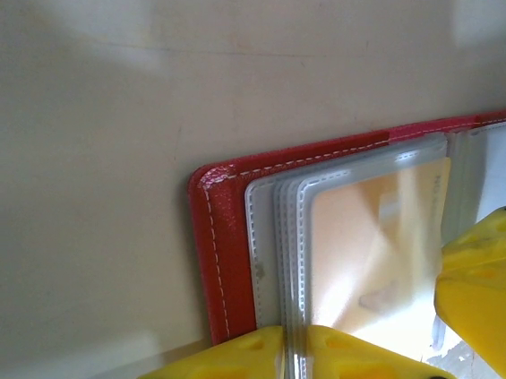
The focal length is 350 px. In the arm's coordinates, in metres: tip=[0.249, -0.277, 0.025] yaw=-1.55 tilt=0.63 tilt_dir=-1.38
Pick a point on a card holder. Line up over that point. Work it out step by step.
Card holder: pixel (215, 257)
Spot straight below the gripper: (292, 342)
Offset right in the image ≈ -0.018 m
Offset up in the image ≈ 0.030 m
Image right, in the arm's axes = (cos(yaw), sin(yaw)) = (cos(-1.55), sin(-1.55)) = (0.021, -1.000)
Image up, in the arm's axes = (-sin(yaw), cos(yaw)) = (1.000, 0.021)
Move = offset right × image right + offset up × image up = -0.018 × (0.021, -1.000) + 0.030 × (1.000, 0.021) = (0.030, 0.019) m
Target = tip + move = (0.249, -0.277) + (0.030, 0.019) = (0.279, -0.258) m
Distance to move = √(0.030² + 0.019²) = 0.036 m
Already lined up (within 0.02 m)? 0.036 ≥ 0.02, so no
